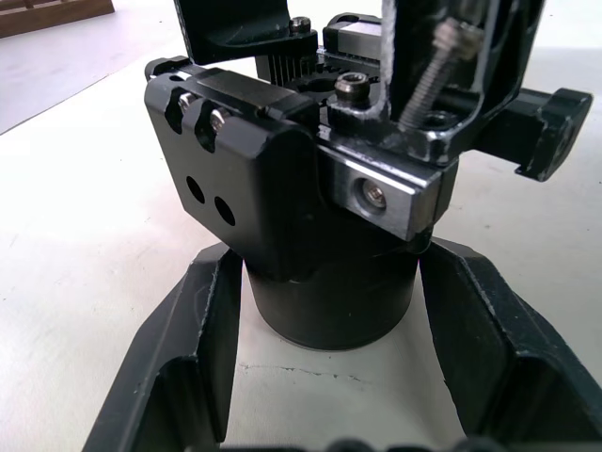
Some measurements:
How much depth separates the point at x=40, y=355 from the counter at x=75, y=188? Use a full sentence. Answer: Along the depth axis, the counter at x=75, y=188 lies beyond the point at x=40, y=355 by 62 mm.
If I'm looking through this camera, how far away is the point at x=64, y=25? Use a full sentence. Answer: The camera is separated from the point at x=64, y=25 by 411 mm.
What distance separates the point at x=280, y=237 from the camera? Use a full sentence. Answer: Seen from the camera, the point at x=280, y=237 lies at a depth of 62 mm.
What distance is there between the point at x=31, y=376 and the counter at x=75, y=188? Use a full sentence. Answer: From the point at x=31, y=376 to the counter at x=75, y=188 it is 91 mm.
